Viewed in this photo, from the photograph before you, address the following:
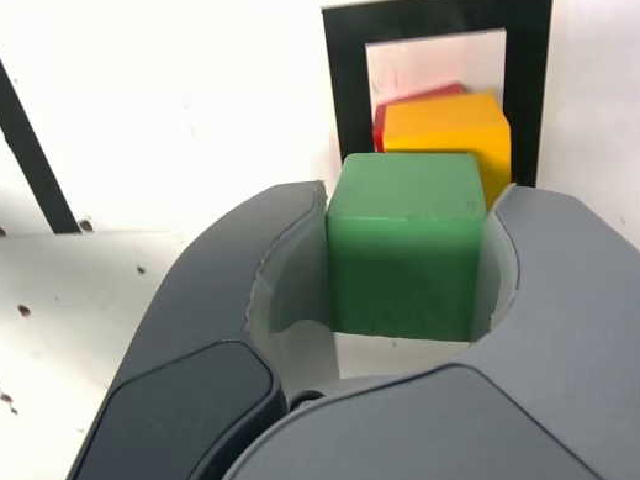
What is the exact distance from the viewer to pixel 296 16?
215mm

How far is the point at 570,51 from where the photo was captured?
0.673 ft

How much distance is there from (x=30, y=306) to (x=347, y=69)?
0.925ft

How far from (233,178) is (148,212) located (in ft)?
0.199

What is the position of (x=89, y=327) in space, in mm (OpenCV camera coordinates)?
(-166, 63, 348)

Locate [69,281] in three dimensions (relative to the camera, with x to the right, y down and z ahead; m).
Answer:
(-0.169, 0.028, 0.326)

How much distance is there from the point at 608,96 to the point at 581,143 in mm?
23

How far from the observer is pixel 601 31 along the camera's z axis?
0.654ft

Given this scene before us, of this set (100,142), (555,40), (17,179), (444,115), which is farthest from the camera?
(17,179)

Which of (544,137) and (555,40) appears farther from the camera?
(544,137)

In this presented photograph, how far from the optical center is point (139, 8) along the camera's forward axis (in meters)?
0.224

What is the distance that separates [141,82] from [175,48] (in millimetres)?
27

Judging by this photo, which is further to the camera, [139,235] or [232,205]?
[139,235]

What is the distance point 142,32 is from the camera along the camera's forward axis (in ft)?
0.752

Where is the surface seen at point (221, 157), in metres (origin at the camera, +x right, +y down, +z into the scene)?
(-0.053, -0.044, 0.259)

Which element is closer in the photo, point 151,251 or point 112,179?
point 112,179

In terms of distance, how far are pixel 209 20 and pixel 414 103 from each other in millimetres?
108

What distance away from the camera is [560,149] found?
0.228 m

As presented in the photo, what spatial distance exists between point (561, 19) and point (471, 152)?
96mm

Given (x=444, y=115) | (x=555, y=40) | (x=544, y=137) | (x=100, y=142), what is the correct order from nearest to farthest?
(x=444, y=115) → (x=555, y=40) → (x=544, y=137) → (x=100, y=142)

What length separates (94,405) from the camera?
0.398 meters

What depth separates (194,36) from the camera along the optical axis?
0.744 feet

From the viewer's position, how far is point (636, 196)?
235 millimetres
